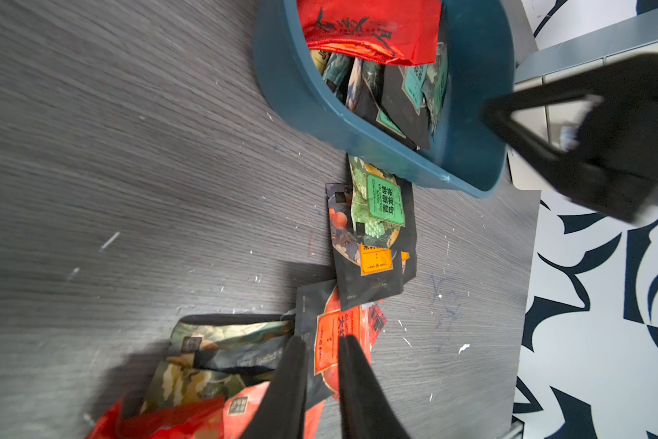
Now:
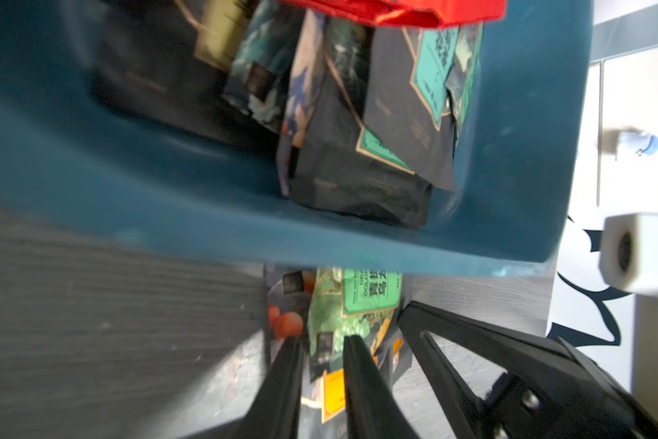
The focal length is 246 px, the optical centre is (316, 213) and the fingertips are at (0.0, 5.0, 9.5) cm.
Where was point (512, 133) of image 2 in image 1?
[472, 122]
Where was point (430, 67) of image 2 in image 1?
[411, 81]
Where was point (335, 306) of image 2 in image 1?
[364, 210]
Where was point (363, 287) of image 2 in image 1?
[379, 205]
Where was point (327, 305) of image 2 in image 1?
[360, 209]
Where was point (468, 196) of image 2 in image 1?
[445, 164]
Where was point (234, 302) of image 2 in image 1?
[311, 202]
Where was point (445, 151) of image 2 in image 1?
[423, 128]
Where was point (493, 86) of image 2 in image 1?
[459, 93]
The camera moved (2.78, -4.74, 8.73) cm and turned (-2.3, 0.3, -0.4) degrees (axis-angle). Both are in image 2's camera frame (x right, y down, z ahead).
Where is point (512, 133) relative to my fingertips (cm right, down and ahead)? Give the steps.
Same point in image 1: (472, 122)
Lens distortion: small
Without the rotation = (472, 122) rotated by (2.3, -0.3, 0.4) degrees = (473, 112)
Disparity in x = 473 − 512 = -39 px
Pixels from centre = 473 − 316 = 157 px
Depth = (focal length × move right − pixels from centre × move ahead) ÷ disparity = (246 × 2.78 − 157 × 8.73) ÷ (-39) = (683.88 − 1370.61) ÷ (-39) = -686.73 ÷ (-39) = 17.6 cm
Right of the camera ≈ 14.0 cm
Down from the camera ≈ -5.4 cm
Offset = (right, down, depth) − fingertips = (14.0, -5.4, 17.6) − (0.0, 5.0, 9.5) = (14.0, -10.4, 8.1) cm
Is that point where the fingertips would close? no
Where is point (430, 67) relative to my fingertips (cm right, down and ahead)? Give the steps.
Same point in image 1: (411, 81)
Lens distortion: small
Without the rotation = (411, 81) rotated by (2.3, -0.3, 0.4) degrees = (413, 69)
Disparity in x = 413 − 430 = -17 px
Pixels from centre = 413 − 316 = 97 px
Depth = (focal length × move right − pixels from centre × move ahead) ÷ disparity = (246 × 2.78 − 97 × 8.73) ÷ (-17) = (683.88 − 846.81) ÷ (-17) = -162.93 ÷ (-17) = 9.6 cm
Right of the camera ≈ 4.4 cm
Down from the camera ≈ -5.3 cm
Offset = (right, down, depth) − fingertips = (4.4, -5.3, 9.6) − (0.0, 5.0, 9.5) = (4.4, -10.3, 0.1) cm
Is that point where the fingertips would close? no
